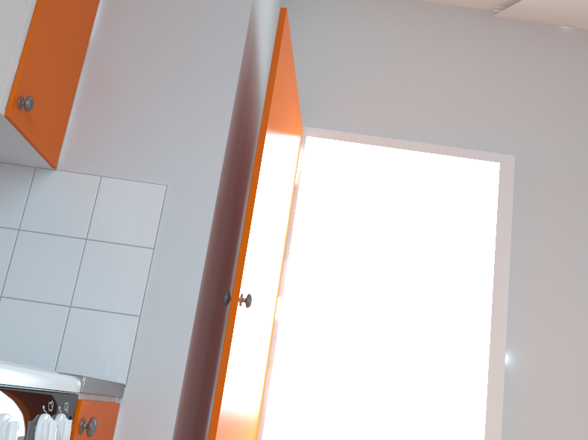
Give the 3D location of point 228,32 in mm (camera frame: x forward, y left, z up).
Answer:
(2009, 199, 570)

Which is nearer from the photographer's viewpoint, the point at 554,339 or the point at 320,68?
the point at 554,339

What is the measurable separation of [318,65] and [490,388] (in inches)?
62.2

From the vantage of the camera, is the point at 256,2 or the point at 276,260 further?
the point at 276,260

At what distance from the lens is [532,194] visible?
112 inches

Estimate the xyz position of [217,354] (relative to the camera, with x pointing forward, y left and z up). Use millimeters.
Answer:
(2430, 282, -496)

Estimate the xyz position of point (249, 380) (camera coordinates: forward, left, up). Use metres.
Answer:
(2.12, 0.14, -0.52)

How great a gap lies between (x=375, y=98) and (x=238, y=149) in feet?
3.22

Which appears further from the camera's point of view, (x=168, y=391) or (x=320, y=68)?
(x=320, y=68)

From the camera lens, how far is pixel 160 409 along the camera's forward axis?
169cm

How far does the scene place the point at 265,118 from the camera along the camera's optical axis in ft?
6.28

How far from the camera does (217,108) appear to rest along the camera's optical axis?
1937 mm

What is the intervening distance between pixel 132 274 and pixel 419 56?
1.84m

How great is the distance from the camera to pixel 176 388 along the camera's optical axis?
171 centimetres

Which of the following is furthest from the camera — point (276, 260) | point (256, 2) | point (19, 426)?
point (276, 260)

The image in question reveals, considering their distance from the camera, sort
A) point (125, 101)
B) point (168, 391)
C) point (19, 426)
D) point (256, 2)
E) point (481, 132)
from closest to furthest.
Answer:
point (19, 426) < point (168, 391) < point (125, 101) < point (256, 2) < point (481, 132)

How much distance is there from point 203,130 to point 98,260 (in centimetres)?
47

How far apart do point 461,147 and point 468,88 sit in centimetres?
29

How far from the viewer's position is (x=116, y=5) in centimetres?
203

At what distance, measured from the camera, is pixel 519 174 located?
9.44 feet

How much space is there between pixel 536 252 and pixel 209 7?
1.68m

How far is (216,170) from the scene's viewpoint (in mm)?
1880

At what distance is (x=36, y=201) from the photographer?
1.84 m
